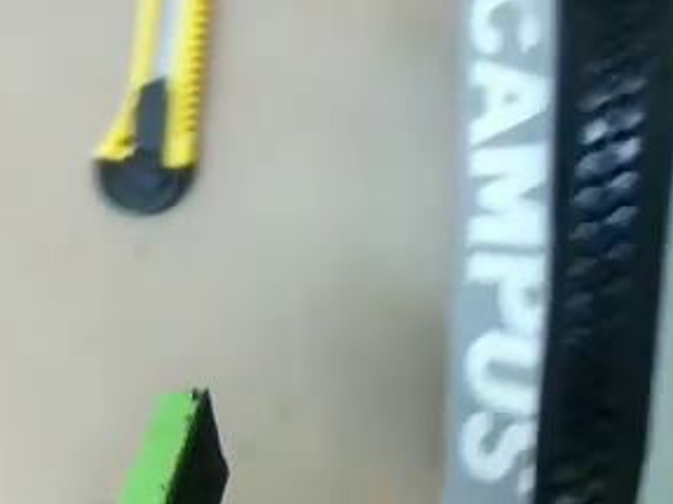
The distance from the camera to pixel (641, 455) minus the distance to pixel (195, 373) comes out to -4.6in.
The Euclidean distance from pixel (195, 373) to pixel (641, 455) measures 6.7in.
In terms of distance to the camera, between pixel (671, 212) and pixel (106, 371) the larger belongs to pixel (106, 371).
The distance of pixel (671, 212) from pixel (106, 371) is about 8.6in.
